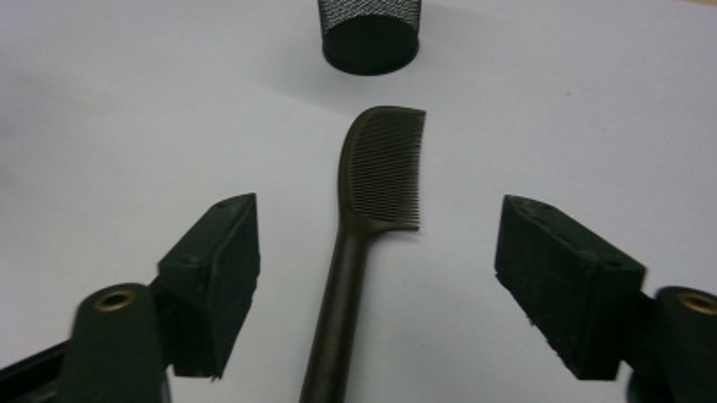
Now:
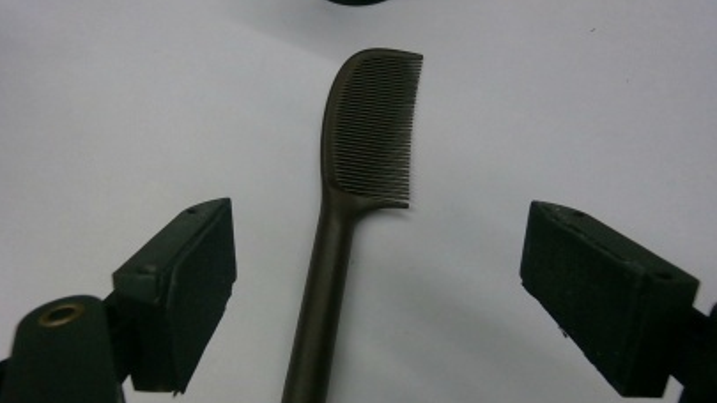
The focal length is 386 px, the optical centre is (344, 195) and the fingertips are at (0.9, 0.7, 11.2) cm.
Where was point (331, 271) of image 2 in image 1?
[348, 281]
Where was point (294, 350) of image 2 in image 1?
[312, 357]
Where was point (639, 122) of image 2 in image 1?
[617, 161]
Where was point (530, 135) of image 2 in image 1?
[523, 172]
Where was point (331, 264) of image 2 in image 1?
[349, 275]
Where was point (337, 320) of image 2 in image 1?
[353, 329]
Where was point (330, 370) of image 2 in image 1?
[346, 378]
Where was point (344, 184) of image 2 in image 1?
[359, 209]
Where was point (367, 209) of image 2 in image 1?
[381, 231]
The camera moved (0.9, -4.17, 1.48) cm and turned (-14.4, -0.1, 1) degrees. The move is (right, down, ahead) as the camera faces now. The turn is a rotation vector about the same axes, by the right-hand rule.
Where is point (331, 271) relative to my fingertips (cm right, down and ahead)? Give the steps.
In image 1: (348, 281)
Lens distortion: small
Without the rotation = (348, 281) rotated by (14.4, 0.1, -1) degrees = (349, 183)
Shift in y = 183 - 271 = -88 px
Pixels from centre = 183 - 195 = -12 px
Depth = (focal length * move down - pixels from centre * move ahead) / shift = (386 * (-4.17) - (-12) * 1.48) / (-88) = (-1609.62 - (-17.76)) / (-88) = -1591.86 / (-88) = 18.1 cm
Right of the camera = (x - centre x) * depth / focal length = (331 - 344) * 18.1 / 386 = -0.6 cm
Down from the camera = (y - centre y) * depth / focal length = (271 - 195) * 18.1 / 386 = 3.6 cm
From the fingertips = (right, down, depth) - fingertips = (-0.6, 3.6, 18.1) - (0.9, 0.7, 11.2) = (-1.5, 2.9, 6.9) cm
Between the fingers? no
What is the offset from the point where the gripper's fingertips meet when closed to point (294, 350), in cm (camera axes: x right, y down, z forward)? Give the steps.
In image 1: (312, 357)
Lens distortion: small
Without the rotation = (312, 357) rotated by (14.4, 0.1, -1) degrees = (317, 252)
Shift in y = 252 - 350 = -98 px
Pixels from centre = 252 - 195 = 57 px
Depth = (focal length * move down - pixels from centre * move ahead) / shift = (386 * (-4.17) - 57 * 1.48) / (-98) = (-1609.62 - 84.36) / (-98) = -1693.98 / (-98) = 17.3 cm
Right of the camera = (x - centre x) * depth / focal length = (294 - 344) * 17.3 / 386 = -2.2 cm
Down from the camera = (y - centre y) * depth / focal length = (350 - 195) * 17.3 / 386 = 6.9 cm
From the fingertips = (right, down, depth) - fingertips = (-2.2, 6.9, 17.3) - (0.9, 0.7, 11.2) = (-3.1, 6.2, 6.1) cm
Between the fingers? no
